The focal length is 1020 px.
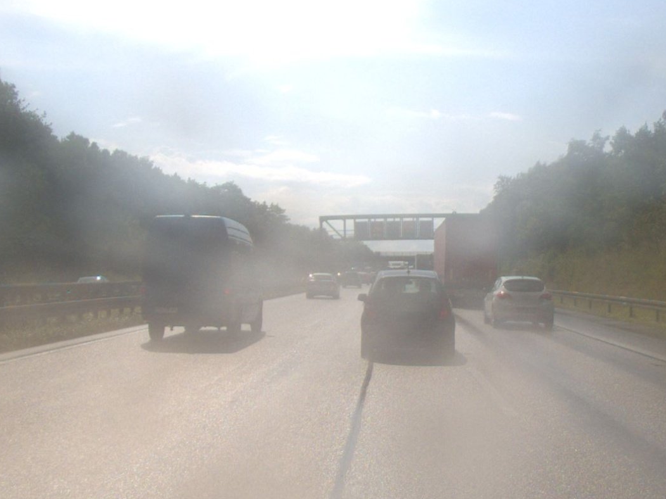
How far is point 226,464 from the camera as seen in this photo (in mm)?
8217

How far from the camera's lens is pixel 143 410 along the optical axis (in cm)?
1128

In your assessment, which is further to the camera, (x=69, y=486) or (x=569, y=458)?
(x=569, y=458)

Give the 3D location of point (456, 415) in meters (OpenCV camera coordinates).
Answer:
(1.33, 1.70, 10.92)

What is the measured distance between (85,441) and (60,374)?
6.02m

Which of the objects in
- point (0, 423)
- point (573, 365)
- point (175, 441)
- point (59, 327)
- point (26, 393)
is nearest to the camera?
point (175, 441)

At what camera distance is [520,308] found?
28501 mm

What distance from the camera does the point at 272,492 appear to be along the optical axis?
23.6ft

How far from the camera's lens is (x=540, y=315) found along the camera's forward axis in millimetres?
28453

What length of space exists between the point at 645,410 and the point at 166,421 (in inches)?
211

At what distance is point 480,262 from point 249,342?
27.1 m

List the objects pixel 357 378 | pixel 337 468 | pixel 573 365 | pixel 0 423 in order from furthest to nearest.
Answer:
pixel 573 365 > pixel 357 378 > pixel 0 423 > pixel 337 468

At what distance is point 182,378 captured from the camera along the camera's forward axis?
589 inches

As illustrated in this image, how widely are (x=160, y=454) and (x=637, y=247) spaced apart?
55022mm

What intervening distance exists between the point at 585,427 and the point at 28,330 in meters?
14.4

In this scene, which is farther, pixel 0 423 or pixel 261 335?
pixel 261 335

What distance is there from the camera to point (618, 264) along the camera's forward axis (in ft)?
189

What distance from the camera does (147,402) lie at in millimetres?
12159

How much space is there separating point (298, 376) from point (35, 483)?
7995 mm

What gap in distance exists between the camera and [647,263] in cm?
5214

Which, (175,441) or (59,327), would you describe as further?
(59,327)

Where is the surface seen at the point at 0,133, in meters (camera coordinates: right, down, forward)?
(-25.75, -8.55, 82.35)

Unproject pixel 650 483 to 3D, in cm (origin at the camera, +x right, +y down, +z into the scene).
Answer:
(234, 165, 738)
